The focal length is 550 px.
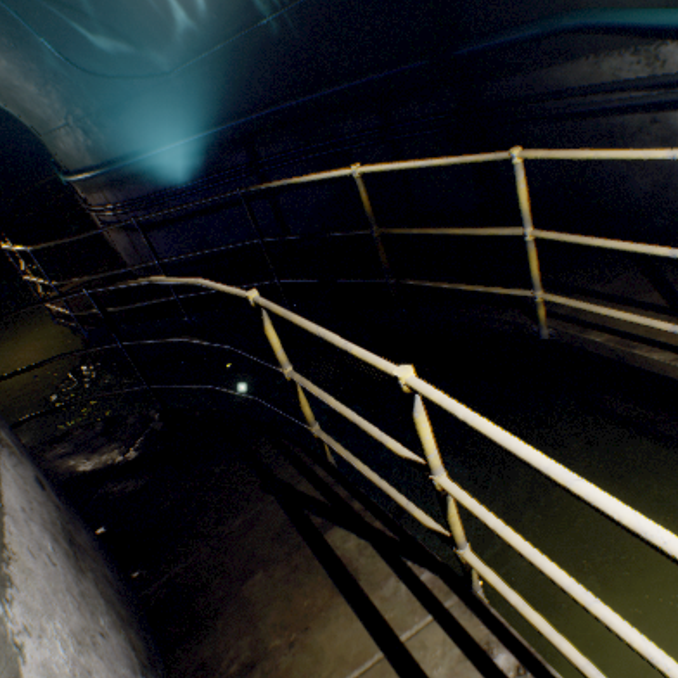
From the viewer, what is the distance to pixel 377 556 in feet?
9.20

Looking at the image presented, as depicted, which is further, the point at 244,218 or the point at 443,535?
the point at 244,218

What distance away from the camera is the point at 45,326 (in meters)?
11.4

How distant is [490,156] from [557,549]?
252 cm

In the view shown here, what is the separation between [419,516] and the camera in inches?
102

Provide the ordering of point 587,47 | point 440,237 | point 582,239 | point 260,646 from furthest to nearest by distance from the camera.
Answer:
point 440,237 → point 587,47 → point 582,239 → point 260,646

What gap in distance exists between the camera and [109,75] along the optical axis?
6189 mm

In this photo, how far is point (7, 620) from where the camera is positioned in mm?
1372

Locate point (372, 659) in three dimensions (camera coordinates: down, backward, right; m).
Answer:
(1.42, -2.35, 0.14)

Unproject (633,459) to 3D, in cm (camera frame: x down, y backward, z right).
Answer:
(84, -390, 199)

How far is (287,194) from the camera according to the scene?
6.66 m

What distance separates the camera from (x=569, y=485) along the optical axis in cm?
134

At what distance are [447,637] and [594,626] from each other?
1319mm

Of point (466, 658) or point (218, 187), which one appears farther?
point (218, 187)

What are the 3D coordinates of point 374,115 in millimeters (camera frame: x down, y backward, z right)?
(-2163, -5623, 313)

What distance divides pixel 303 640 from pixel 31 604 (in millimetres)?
1374

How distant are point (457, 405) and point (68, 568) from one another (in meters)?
1.70

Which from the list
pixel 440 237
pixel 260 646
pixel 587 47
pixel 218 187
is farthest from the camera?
pixel 218 187

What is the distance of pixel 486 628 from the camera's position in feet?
7.65

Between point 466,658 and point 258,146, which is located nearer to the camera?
point 466,658

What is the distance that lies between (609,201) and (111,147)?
5.63m

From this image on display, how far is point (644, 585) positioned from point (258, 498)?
7.65ft

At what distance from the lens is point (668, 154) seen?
2712mm
